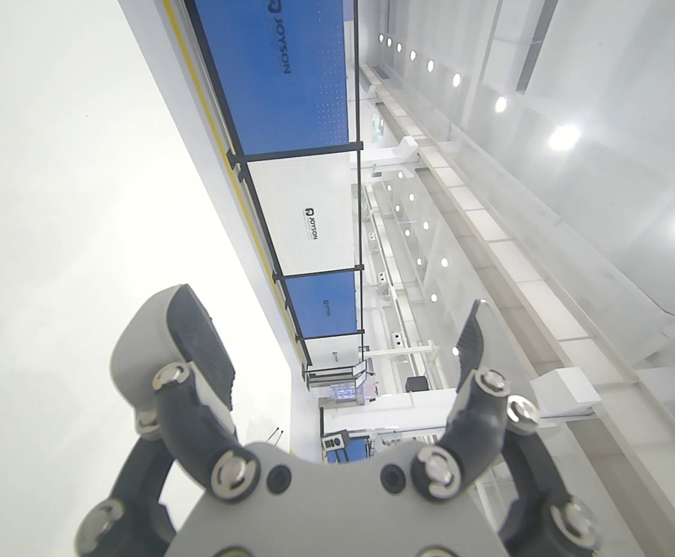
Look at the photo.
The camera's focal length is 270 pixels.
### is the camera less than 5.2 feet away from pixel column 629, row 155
no

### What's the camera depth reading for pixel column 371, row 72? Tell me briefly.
In this image, the depth of pixel column 371, row 72 is roughly 21.8 feet.

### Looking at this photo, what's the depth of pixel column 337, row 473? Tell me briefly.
From the viewpoint of this photo, pixel column 337, row 473 is 0.2 feet away.

